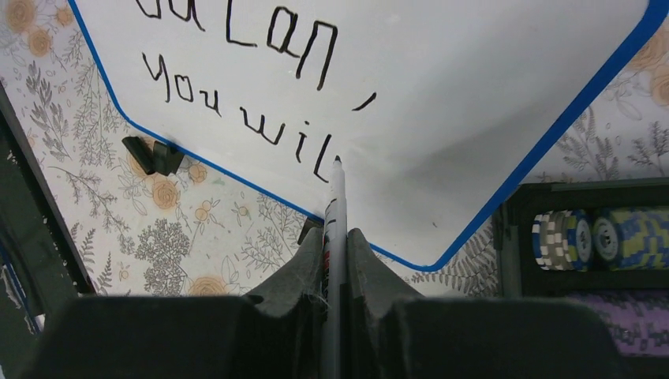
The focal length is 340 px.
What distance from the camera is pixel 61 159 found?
34.5 centimetres

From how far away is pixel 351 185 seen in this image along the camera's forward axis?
227 millimetres

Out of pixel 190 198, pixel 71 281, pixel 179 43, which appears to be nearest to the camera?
pixel 179 43

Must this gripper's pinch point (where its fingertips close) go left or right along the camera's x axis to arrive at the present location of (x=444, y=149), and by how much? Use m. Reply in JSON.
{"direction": "right", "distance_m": 0.056}

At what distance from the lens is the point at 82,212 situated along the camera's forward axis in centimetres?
34.1

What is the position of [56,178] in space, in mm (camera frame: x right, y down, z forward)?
(-289, -15, 347)

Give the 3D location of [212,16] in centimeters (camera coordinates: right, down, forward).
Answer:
(-6.8, -9.6, 18.4)

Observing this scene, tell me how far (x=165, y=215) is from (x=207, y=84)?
16.0 centimetres

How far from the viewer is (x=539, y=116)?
5.68 inches

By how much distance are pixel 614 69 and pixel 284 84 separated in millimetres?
150

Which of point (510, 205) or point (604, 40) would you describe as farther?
point (510, 205)

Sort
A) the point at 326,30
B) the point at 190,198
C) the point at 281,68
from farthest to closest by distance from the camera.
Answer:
the point at 190,198
the point at 281,68
the point at 326,30

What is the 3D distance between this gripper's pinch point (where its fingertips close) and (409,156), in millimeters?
69

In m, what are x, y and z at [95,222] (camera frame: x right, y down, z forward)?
(-0.242, 0.029, 0.338)

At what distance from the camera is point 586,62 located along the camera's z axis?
0.406 feet

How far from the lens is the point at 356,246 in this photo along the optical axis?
0.384ft

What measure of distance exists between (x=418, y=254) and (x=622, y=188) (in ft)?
0.440

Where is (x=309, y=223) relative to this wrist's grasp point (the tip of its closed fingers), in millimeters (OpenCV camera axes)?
(-21, 4, 111)

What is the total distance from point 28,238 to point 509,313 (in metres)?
0.466

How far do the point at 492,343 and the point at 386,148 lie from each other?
6.59 inches

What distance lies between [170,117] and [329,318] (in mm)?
234

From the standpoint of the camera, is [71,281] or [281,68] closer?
[281,68]

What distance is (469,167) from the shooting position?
6.96 inches

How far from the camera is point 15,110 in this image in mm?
356

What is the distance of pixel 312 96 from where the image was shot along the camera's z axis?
19.1 cm

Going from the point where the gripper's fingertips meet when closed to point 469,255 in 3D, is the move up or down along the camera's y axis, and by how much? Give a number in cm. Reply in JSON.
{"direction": "down", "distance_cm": 3.2}
